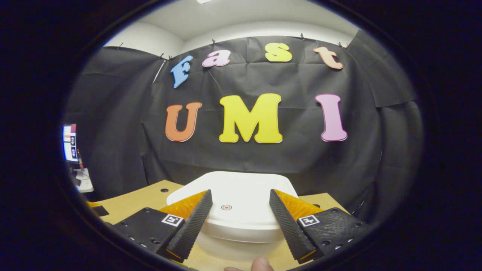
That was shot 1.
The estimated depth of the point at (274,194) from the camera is 5.4 inches.
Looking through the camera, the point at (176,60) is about 31.5 inches away.
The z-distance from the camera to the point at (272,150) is 24.2 inches.
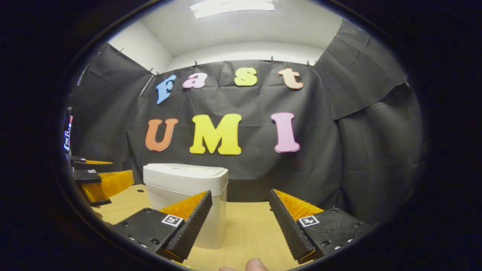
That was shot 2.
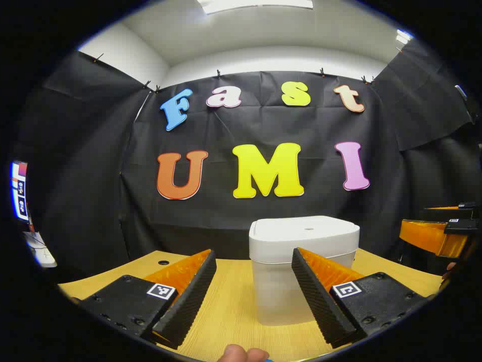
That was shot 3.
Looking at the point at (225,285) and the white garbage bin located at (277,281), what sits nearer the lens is the white garbage bin located at (277,281).
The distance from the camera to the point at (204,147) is 34.0 inches.
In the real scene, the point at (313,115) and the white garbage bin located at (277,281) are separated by 38.1 inches, point to point.
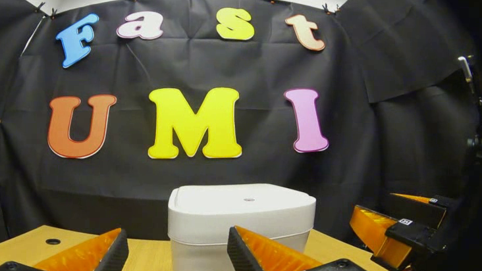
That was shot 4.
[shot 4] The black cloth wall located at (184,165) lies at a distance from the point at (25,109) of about 29.6 inches.
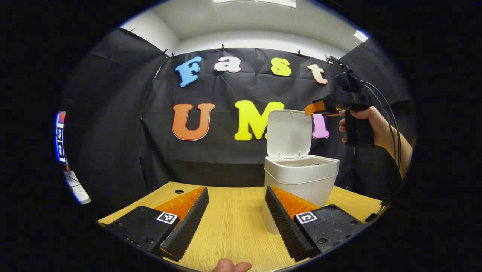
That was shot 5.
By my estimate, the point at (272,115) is 16.4 inches from the camera.
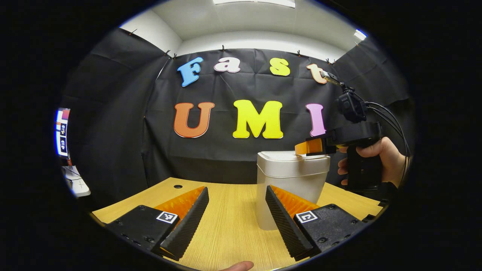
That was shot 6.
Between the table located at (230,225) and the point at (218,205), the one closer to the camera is the table located at (230,225).
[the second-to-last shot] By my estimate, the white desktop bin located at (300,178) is 8.8 inches from the camera.
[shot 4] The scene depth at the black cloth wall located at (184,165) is 29.0 inches.
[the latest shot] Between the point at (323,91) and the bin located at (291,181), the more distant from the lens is the point at (323,91).
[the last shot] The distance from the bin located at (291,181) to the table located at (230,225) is 10.9 inches.
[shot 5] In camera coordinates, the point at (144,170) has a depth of 25.1 inches.
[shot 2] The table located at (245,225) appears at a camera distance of 14.8 inches.
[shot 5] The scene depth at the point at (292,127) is 16.6 inches.
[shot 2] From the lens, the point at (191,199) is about 4.6 inches away.
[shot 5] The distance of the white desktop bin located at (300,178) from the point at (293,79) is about 38.9 inches.
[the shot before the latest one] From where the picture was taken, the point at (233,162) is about 29.3 inches away.
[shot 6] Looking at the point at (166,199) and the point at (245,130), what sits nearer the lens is the point at (166,199).
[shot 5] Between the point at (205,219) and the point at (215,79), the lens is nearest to the point at (205,219).
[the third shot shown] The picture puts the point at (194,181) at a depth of 32.2 inches.
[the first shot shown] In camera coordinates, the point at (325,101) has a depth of 20.2 inches.
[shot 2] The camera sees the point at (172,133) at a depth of 31.7 inches.
